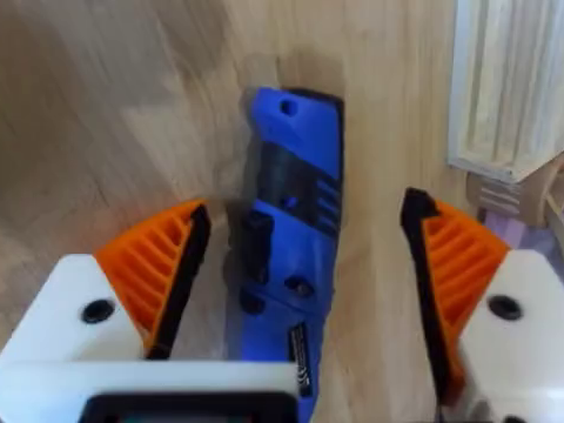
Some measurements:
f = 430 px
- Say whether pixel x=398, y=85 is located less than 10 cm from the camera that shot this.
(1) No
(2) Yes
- 1
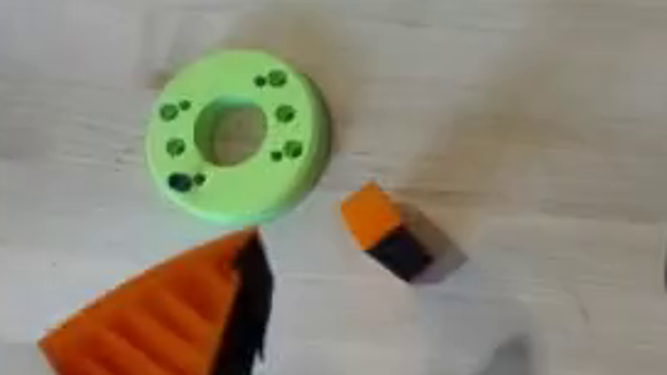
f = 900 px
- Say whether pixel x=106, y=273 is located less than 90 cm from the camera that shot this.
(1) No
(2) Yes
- 2
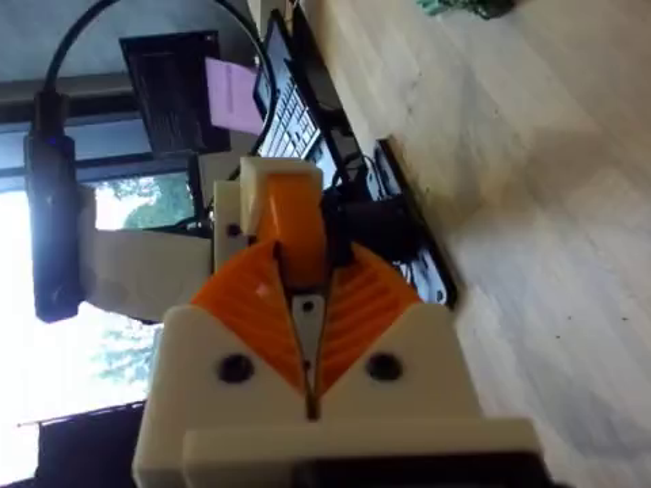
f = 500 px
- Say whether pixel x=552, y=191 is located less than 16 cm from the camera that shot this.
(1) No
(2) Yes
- 1
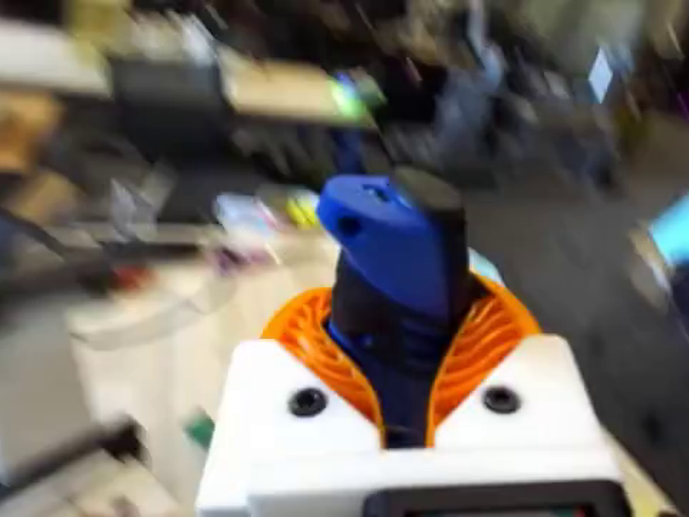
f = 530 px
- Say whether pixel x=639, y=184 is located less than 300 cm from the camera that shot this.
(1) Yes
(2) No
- 2
